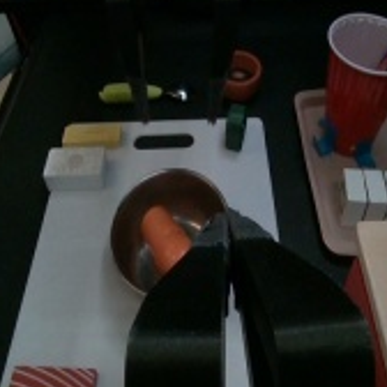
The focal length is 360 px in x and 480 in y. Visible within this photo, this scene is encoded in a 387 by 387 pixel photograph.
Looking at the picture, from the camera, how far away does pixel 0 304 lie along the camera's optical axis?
14.84 inches

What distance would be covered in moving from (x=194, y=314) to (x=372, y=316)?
8.67 inches

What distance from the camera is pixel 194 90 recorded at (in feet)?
1.797

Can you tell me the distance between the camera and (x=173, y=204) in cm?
40.8

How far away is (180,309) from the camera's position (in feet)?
0.271

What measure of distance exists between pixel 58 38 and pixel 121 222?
1.269 feet

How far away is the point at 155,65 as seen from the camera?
1.924 feet

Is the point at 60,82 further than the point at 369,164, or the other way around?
the point at 60,82

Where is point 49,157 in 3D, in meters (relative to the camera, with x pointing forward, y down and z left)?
(0.448, -0.033, 0.175)

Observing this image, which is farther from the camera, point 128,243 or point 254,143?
point 254,143

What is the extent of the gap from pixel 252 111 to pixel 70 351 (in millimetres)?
332

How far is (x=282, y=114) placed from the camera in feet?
1.690

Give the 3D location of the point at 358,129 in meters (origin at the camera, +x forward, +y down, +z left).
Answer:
(0.429, -0.058, -0.200)

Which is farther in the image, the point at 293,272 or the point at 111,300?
the point at 111,300

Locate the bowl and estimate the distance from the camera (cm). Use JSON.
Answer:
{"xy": [197, 197], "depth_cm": 39.9}

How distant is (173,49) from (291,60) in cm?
19.7

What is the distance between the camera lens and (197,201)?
0.401 metres

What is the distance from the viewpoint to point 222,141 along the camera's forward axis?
488mm

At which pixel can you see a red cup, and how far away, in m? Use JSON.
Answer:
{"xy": [369, 77], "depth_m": 0.377}

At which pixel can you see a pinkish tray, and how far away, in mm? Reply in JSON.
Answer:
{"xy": [333, 204], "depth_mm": 423}
